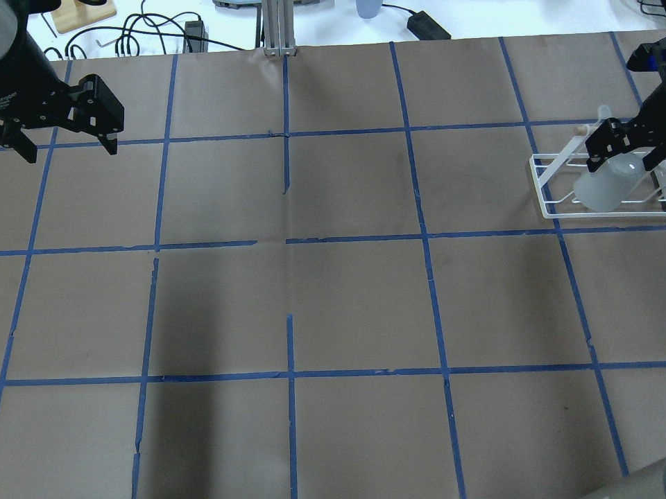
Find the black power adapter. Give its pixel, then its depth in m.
(423, 27), 1.155 m
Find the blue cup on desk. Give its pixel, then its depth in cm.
(368, 9), 118.6 cm
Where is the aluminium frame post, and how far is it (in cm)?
(278, 15), 97.0 cm
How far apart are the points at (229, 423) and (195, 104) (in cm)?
64.8
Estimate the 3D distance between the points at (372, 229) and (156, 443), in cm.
51.1
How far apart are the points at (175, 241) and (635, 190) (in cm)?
84.5
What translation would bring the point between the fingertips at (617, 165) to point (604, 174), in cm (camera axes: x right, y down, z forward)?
-2.5, 1.5, -0.8
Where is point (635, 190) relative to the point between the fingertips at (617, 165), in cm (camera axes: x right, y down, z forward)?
12.8, 2.2, 13.6
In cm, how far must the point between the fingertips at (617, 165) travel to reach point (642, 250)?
19.6
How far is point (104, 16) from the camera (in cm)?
126.2
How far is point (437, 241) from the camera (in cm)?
86.6
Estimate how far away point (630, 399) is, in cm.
74.5
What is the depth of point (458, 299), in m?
0.826
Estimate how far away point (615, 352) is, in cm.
77.2
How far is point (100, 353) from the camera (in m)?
0.818
